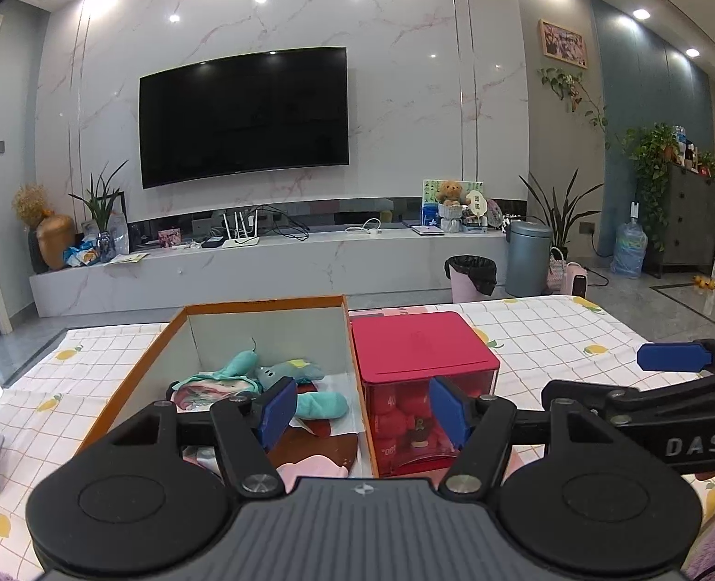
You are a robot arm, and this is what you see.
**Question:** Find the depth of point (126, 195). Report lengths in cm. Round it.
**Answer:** 171 centimeters

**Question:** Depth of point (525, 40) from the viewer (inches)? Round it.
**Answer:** 64 inches

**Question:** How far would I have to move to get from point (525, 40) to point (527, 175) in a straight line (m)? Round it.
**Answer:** 0.95 meters

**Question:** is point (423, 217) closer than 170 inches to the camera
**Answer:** yes

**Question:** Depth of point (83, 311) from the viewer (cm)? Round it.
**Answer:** 165 centimeters

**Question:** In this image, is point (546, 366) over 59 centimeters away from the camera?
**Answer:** no

